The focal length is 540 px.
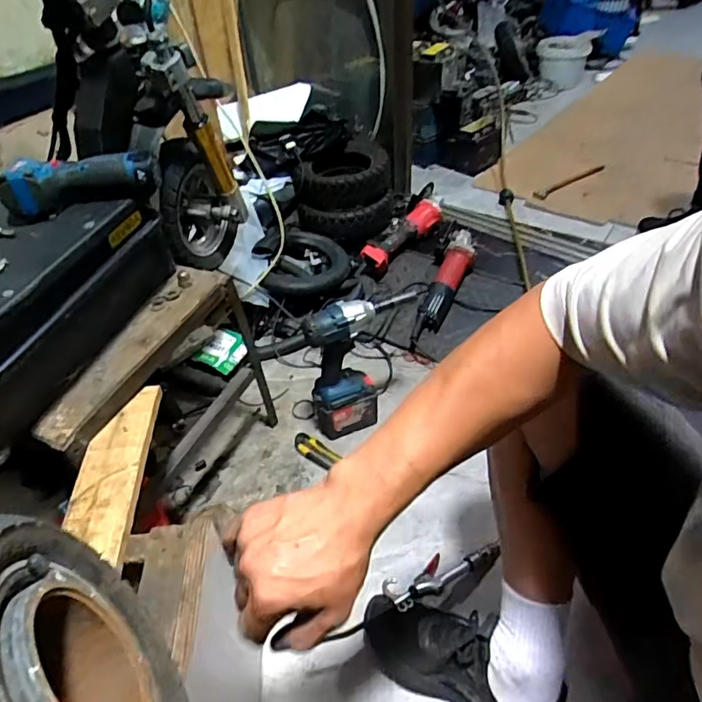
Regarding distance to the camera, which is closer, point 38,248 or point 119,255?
point 38,248

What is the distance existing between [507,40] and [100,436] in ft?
7.745

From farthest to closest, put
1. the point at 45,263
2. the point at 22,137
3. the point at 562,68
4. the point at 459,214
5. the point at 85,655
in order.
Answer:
the point at 562,68 > the point at 459,214 > the point at 22,137 > the point at 45,263 > the point at 85,655

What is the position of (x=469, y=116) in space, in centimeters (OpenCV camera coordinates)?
(39.6, -78.4, 179.9)

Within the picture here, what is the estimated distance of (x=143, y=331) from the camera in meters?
0.748

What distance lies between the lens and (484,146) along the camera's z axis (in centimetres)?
172.1

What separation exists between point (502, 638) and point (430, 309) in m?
0.714

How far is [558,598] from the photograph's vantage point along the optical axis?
2.004ft

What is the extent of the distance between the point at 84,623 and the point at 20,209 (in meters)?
0.497

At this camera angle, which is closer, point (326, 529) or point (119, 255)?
point (326, 529)

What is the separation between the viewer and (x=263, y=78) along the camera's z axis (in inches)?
76.65

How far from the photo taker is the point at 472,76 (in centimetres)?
196.0

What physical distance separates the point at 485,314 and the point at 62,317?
0.922 meters

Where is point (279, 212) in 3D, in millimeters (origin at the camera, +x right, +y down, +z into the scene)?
(-185, -361, 1397)

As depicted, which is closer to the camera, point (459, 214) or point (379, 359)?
point (379, 359)

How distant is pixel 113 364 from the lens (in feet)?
2.327

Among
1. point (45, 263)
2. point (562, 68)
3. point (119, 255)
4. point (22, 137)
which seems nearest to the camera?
point (45, 263)

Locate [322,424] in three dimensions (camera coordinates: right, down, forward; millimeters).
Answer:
(-57, 151, 1095)

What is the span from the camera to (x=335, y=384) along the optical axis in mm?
992

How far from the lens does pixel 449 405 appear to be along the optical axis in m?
0.423

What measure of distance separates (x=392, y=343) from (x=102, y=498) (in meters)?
0.767

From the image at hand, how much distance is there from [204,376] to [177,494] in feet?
0.917

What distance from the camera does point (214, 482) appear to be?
3.298ft
